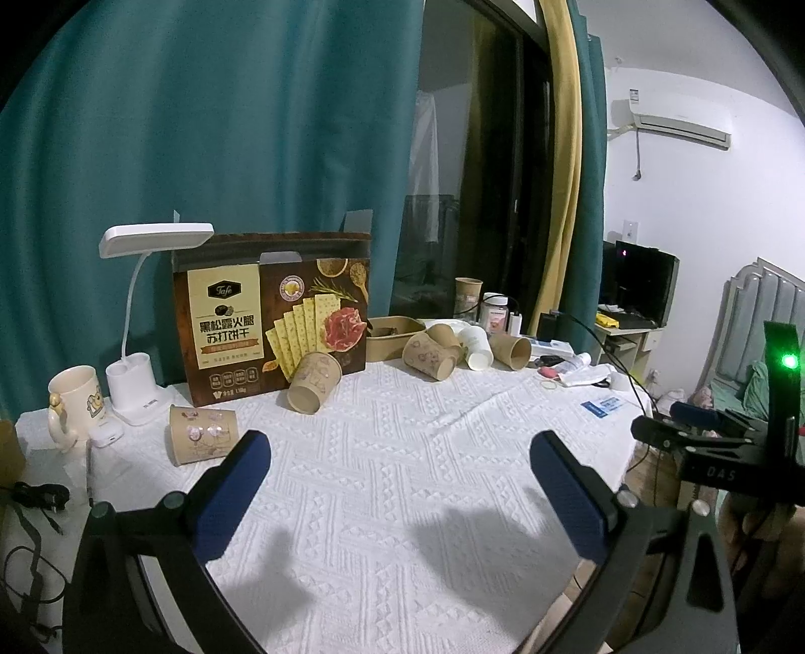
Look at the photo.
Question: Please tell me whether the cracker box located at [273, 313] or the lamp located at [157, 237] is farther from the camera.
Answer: The cracker box is the farther one.

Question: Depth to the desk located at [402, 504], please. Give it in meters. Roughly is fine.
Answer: It's about 0.31 m away.

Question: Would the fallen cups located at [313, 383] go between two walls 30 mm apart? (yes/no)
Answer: No.

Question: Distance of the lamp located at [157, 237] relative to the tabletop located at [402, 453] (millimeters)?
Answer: Around 401 mm, point to point.

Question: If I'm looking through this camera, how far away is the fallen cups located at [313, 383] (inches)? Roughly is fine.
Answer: Maybe 17 in.

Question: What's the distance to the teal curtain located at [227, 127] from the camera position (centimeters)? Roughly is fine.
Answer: 38 cm, roughly.

